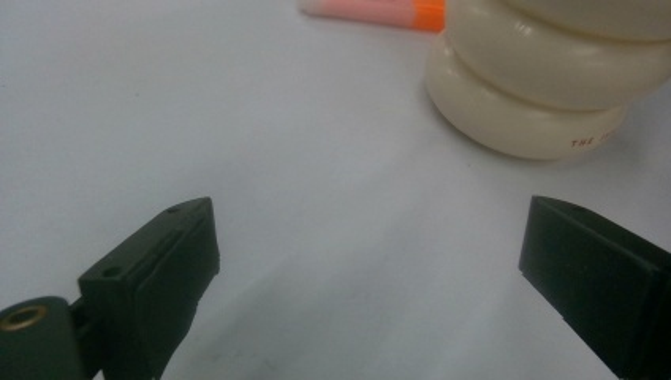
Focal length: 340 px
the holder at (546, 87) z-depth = 137 mm
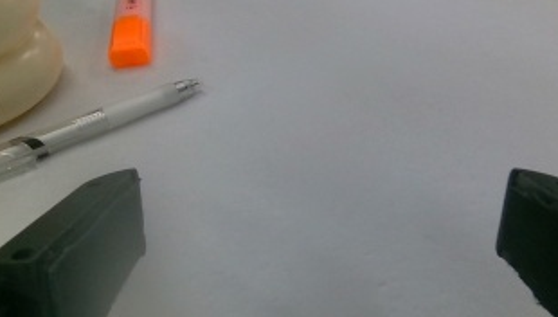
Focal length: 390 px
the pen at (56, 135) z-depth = 184 mm
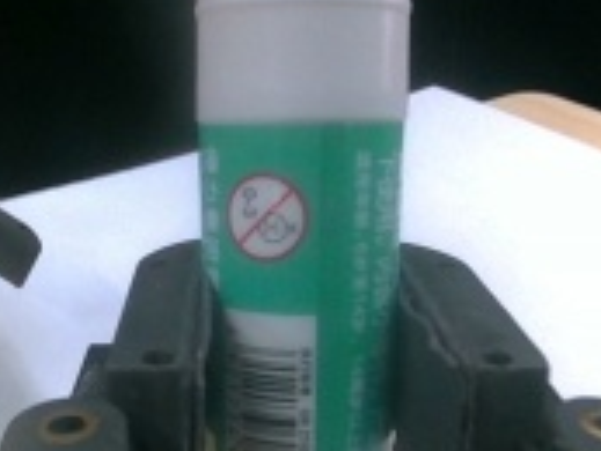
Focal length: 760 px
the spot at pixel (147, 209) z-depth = 432 mm
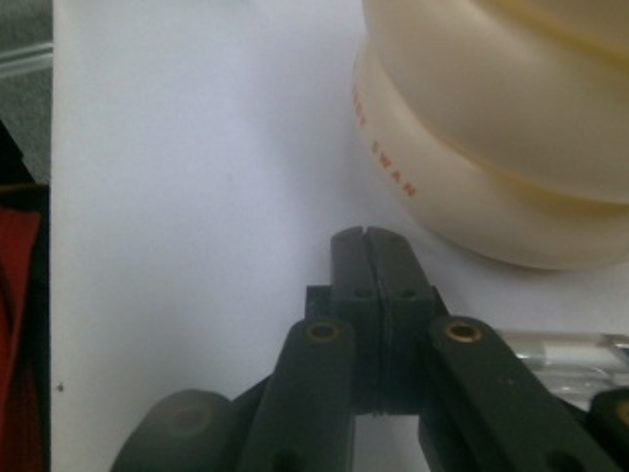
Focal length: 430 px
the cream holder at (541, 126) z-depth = 69 mm
